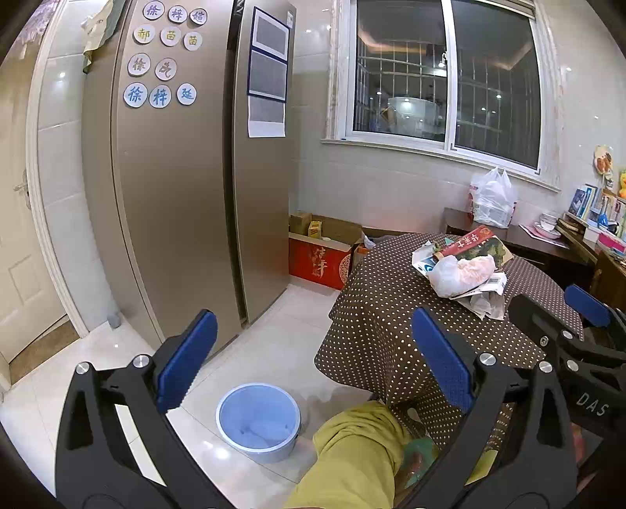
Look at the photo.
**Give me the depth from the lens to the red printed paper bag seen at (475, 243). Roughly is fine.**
0.39 meters

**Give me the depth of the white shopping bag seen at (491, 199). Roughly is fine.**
0.98 meters

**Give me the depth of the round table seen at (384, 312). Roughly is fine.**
0.34 meters

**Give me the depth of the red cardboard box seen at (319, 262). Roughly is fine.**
1.56 meters

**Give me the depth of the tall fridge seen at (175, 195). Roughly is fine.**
0.67 meters

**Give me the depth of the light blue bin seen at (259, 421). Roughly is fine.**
0.69 meters

